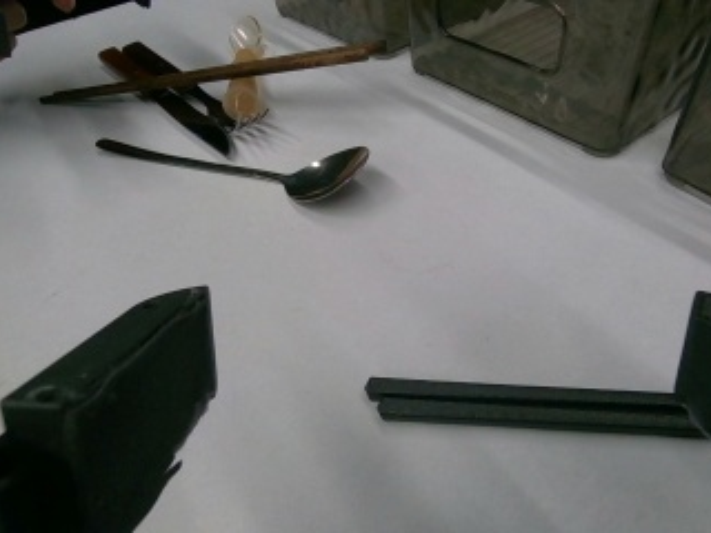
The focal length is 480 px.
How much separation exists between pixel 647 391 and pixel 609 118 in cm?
12.8

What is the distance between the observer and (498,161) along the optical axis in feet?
0.77

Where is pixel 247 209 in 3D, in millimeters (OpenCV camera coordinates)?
(-52, -28, 241)

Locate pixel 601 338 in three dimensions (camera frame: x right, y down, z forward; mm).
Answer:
(84, 25, 159)

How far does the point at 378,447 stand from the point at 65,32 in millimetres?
494

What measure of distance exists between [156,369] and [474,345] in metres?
0.12

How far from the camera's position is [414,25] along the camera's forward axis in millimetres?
285

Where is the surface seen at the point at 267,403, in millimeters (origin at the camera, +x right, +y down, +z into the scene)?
(-29, 46, 166)

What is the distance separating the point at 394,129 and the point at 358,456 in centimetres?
18.1

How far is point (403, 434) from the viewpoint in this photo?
15.0 centimetres

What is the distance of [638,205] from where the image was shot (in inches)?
7.75

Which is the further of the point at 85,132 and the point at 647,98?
the point at 85,132

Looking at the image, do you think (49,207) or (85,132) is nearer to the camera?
(49,207)

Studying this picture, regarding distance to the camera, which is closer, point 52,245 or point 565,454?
point 565,454

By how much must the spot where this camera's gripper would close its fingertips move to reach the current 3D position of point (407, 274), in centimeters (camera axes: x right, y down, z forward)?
(0.3, -0.3, 8.3)

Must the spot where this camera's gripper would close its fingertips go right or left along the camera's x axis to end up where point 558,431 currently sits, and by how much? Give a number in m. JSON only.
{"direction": "right", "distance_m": 0.043}

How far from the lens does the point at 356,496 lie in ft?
0.46

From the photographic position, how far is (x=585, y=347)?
6.20 inches

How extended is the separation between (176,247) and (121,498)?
7.07 inches

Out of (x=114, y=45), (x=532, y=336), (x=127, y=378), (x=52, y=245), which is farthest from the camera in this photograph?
(x=114, y=45)

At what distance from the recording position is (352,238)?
214mm

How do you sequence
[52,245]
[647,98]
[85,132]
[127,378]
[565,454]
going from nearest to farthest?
[127,378]
[565,454]
[647,98]
[52,245]
[85,132]

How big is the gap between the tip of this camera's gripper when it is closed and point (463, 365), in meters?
0.06

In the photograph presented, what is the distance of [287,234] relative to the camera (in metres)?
0.22

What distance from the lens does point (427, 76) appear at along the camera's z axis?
30.1 centimetres

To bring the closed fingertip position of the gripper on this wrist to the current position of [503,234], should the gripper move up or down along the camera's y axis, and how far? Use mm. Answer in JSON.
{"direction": "up", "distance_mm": 20}

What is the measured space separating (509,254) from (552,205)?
36 millimetres
